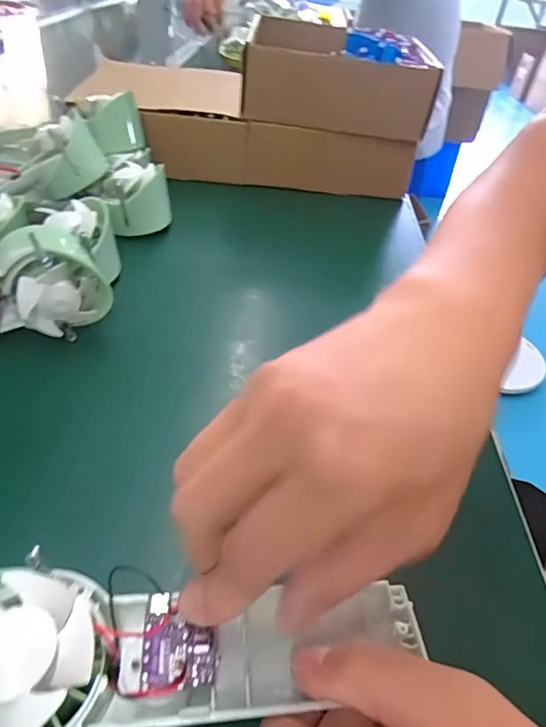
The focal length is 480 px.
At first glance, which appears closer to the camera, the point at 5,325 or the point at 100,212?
the point at 5,325

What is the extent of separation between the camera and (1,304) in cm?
31.5

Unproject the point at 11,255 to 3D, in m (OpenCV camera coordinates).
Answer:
(-0.163, -0.067, 0.300)

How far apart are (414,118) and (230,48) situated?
770 mm

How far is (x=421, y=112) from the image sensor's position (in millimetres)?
518

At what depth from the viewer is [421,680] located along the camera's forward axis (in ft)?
0.489

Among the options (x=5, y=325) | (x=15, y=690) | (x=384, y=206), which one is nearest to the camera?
(x=15, y=690)

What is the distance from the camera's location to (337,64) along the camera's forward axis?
0.486 metres

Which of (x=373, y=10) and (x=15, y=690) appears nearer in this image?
(x=15, y=690)

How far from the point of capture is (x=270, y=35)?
65.4 centimetres

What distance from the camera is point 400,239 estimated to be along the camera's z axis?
0.628 m

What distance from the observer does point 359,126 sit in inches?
20.86

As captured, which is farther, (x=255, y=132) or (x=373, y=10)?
(x=373, y=10)

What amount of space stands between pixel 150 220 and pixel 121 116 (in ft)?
0.407

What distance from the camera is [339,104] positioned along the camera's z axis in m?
0.514

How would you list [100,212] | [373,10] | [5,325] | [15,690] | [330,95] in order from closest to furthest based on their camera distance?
[15,690] → [5,325] → [100,212] → [330,95] → [373,10]

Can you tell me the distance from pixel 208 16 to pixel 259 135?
0.829m

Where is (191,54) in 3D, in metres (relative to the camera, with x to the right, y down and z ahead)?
(-0.222, -0.843, 1.315)

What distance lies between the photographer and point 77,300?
318mm

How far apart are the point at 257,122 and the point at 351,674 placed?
1.739 ft

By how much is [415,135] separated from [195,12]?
0.900 metres

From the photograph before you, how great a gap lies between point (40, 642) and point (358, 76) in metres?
0.540

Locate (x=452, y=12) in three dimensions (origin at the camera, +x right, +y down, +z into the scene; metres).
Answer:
(0.572, -1.123, 1.540)
